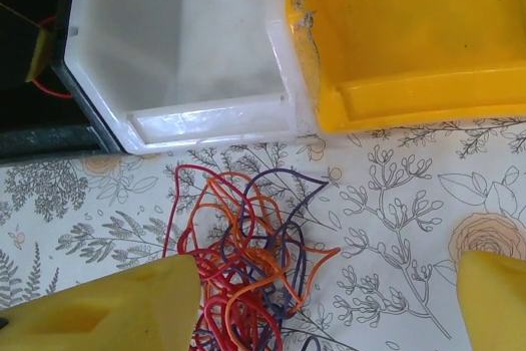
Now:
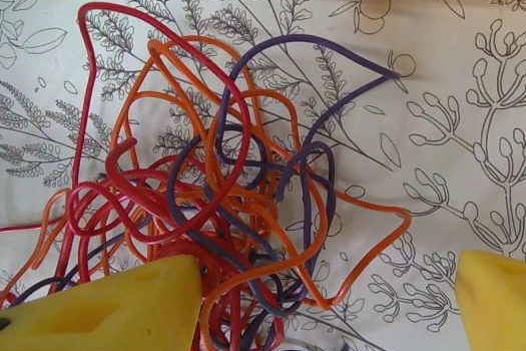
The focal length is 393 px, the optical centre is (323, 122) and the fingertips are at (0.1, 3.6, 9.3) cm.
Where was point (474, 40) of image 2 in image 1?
[367, 156]
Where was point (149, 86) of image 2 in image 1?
[203, 202]
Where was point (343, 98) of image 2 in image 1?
[307, 195]
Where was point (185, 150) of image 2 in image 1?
[225, 233]
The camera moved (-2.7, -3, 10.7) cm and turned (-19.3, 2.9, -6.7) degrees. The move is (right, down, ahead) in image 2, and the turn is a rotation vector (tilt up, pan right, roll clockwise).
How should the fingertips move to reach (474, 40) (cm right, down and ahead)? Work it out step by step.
In image 1: (367, 156)
Lens distortion: small
Without the rotation = (367, 156) rotated by (19.3, -2.9, 6.7) degrees = (351, 26)
Shift in x = 351 − 474 = -123 px
Pixels from centre = 351 − 323 = 28 px
Depth = (focal length × move right − pixels from centre × move ahead) ÷ shift = (393 × (-2.7) − 28 × 10.7) ÷ (-123) = (-1061.1 − 299.6) ÷ (-123) = -1360.7 ÷ (-123) = 11.1 cm
Right of the camera = (x − centre x) × depth ÷ focal length = (474 − 323) × 11.1 ÷ 393 = 4.3 cm
Down from the camera = (y − centre y) × depth ÷ focal length = (40 − 122) × 11.1 ÷ 393 = -2.3 cm
Offset = (right, down, depth) − fingertips = (4.3, -2.3, 11.1) − (0.1, 3.6, 9.3) = (4.2, -5.9, 1.8) cm
Between the fingers? no
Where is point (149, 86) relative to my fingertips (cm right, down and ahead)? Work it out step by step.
In image 1: (203, 202)
Lens distortion: small
Without the rotation = (203, 202) rotated by (19.3, -2.9, 6.7) degrees = (181, 53)
Shift in y = 53 − 86 = -33 px
Pixels from centre = 53 − 122 = -69 px
Depth = (focal length × move down − pixels from centre × move ahead) ÷ shift = (393 × (-3) − (-69) × 10.7) ÷ (-33) = (-1179 − (-738.3)) ÷ (-33) = -440.7 ÷ (-33) = 13.4 cm
Right of the camera = (x − centre x) × depth ÷ focal length = (149 − 323) × 13.4 ÷ 393 = -5.9 cm
Down from the camera = (y − centre y) × depth ÷ focal length = (86 − 122) × 13.4 ÷ 393 = -1.2 cm
Offset = (right, down, depth) − fingertips = (-5.9, -1.2, 13.4) − (0.1, 3.6, 9.3) = (-6.0, -4.8, 4.1) cm
Between the fingers? no
